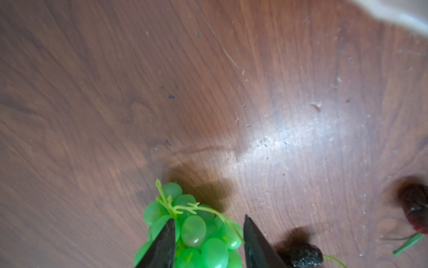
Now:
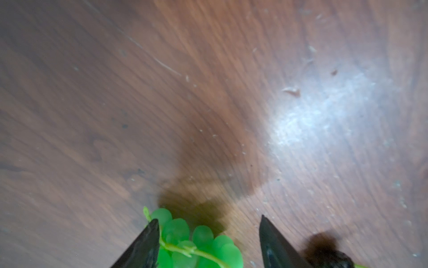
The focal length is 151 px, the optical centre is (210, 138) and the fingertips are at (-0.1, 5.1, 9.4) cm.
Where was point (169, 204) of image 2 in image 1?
[181, 179]
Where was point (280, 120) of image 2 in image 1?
[301, 126]
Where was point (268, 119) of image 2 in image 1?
[293, 123]
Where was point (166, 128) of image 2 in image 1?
[208, 109]
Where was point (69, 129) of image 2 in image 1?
[112, 85]
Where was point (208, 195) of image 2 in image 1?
[221, 177]
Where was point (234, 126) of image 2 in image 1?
[265, 122]
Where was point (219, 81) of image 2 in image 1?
[267, 82]
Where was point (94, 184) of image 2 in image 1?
[112, 146]
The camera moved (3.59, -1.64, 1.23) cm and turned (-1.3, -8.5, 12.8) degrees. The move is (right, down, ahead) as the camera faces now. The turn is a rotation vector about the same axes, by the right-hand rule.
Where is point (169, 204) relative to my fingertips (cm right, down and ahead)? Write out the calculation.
Match in image 1: (181, 179)
Lens distortion: small
With the camera's turn undone = (181, 179) rotated by (1.3, 8.5, -12.8) degrees = (213, 178)
Shift in x = 213 − 169 = 44 px
Pixels from centre = 213 − 210 = 3 px
Depth = (focal length × move right − pixels from centre × move ahead) / shift = (151 × 3.59 − 3 × 1.23) / 44 = (542.09 − 3.69) / 44 = 538.4 / 44 = 12.2 cm
Right of the camera ≈ -3.4 cm
Down from the camera ≈ 5.0 cm
From the fingertips = (right, down, depth) − fingertips = (-3.4, 5.0, 12.2) − (-0.1, 5.1, 9.4) = (-3.3, -0.1, 2.8) cm
If I closed now, would that point be between the fingertips? no
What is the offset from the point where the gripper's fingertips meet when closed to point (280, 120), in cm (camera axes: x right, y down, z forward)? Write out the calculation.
Match in image 1: (301, 126)
Lens distortion: small
With the camera's turn undone = (301, 126) rotated by (1.3, 8.5, -12.8) degrees = (329, 96)
Shift in x = 329 − 280 = 49 px
Pixels from centre = 329 − 210 = 119 px
Depth = (focal length × move right − pixels from centre × move ahead) / shift = (151 × 3.59 − 119 × 1.23) / 49 = (542.09 − 146.37) / 49 = 395.72 / 49 = 8.1 cm
Right of the camera = (x − centre x) × depth / focal length = (280 − 210) × 8.1 / 151 = 3.8 cm
Down from the camera = (y − centre y) × depth / focal length = (120 − 138) × 8.1 / 151 = -1.0 cm
From the fingertips = (right, down, depth) − fingertips = (3.8, -1.0, 8.1) − (-0.1, 5.1, 9.4) = (3.9, -6.1, -1.3) cm
If I closed now, would that point be between the fingertips? no
